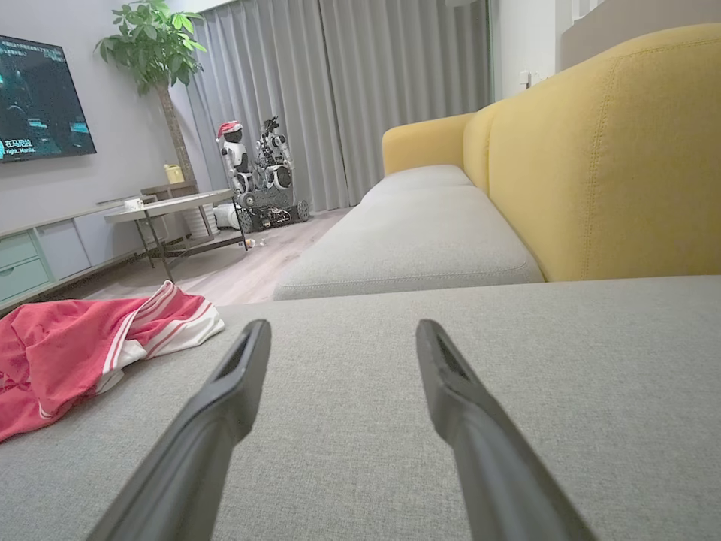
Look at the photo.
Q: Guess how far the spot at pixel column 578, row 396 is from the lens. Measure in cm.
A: about 28.5 centimetres
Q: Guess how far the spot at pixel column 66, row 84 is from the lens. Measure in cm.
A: about 247.2 centimetres
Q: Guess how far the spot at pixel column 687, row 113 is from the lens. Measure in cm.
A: about 52.5 centimetres
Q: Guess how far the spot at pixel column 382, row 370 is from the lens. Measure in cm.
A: about 34.7 centimetres
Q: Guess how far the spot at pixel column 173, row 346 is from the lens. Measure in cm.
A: about 45.7 centimetres
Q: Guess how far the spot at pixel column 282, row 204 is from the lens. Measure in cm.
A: about 360.5 centimetres
